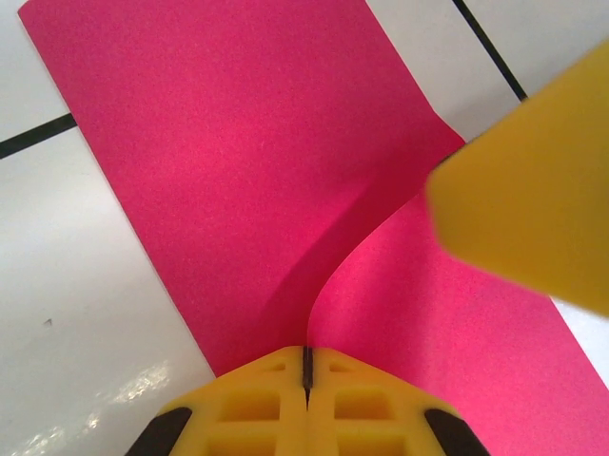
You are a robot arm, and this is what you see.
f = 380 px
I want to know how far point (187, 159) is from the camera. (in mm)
100
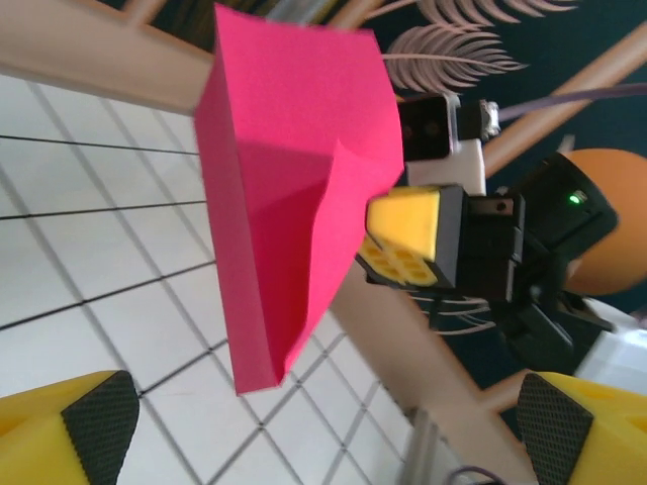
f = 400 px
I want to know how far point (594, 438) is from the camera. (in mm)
68
